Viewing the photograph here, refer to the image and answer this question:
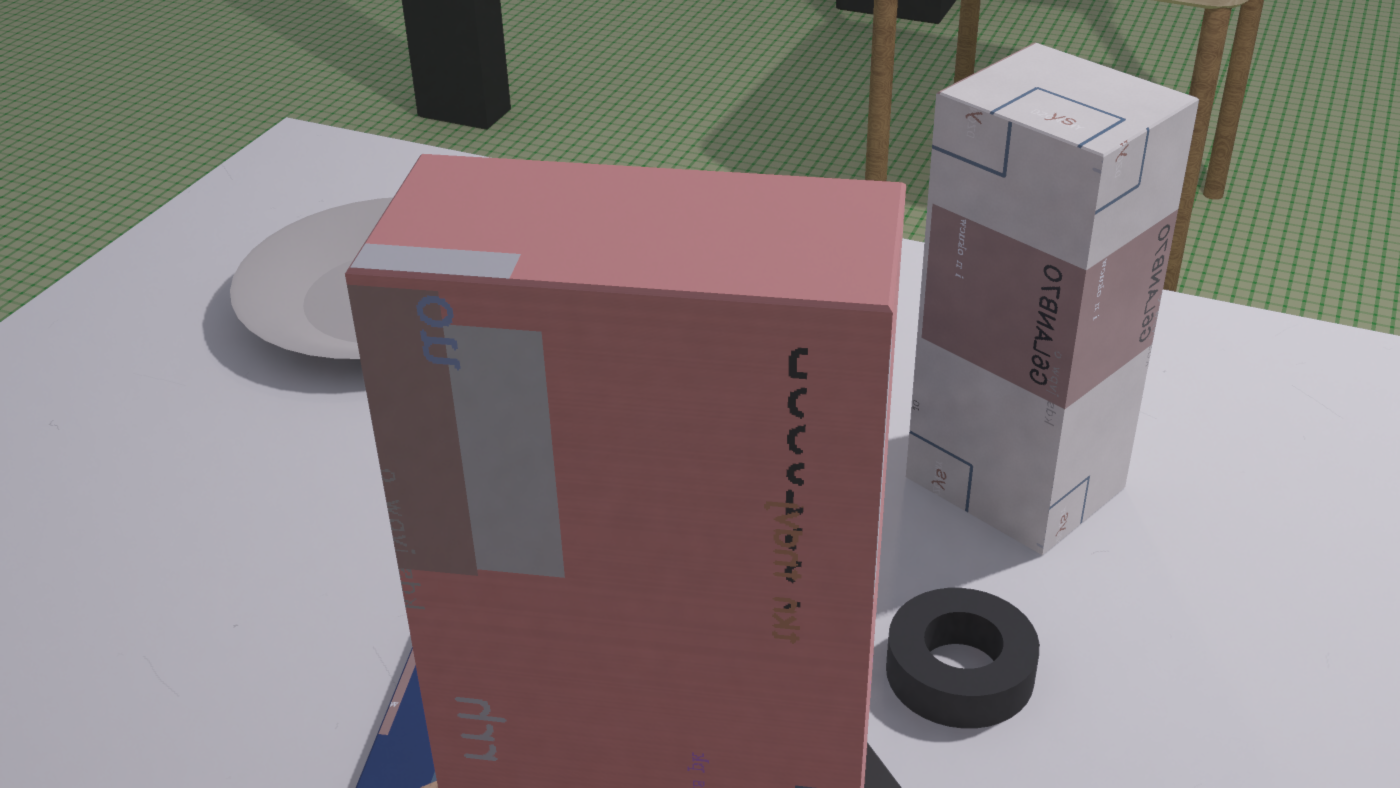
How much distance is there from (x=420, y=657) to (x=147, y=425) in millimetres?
538

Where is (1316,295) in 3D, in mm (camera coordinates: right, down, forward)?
(797, -127, 2004)

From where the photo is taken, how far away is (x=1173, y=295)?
867mm

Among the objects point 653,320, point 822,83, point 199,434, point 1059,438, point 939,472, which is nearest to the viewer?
point 653,320

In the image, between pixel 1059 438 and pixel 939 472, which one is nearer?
pixel 1059 438

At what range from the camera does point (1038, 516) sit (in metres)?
0.688

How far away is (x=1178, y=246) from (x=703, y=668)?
1.680 metres

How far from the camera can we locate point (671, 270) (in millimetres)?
246

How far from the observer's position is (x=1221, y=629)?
25.95 inches

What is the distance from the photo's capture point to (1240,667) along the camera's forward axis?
641mm

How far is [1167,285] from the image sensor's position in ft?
6.188

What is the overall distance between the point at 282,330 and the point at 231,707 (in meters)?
0.257

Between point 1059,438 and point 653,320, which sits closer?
point 653,320

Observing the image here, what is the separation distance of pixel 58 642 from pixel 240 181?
0.408 m

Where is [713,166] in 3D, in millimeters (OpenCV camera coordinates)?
(20, -340, 2312)

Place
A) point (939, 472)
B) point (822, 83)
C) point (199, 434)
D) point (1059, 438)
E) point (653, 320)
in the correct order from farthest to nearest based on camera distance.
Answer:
point (822, 83) > point (199, 434) > point (939, 472) > point (1059, 438) > point (653, 320)

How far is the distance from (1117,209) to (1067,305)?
0.142ft

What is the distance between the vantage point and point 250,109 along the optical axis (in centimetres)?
249.4

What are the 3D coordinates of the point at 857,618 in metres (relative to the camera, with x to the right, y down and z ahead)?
(0.028, 0.040, 0.276)

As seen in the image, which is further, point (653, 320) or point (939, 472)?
point (939, 472)

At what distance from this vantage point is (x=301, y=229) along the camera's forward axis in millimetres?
907

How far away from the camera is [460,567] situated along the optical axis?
28.5 centimetres

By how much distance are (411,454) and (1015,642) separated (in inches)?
16.18
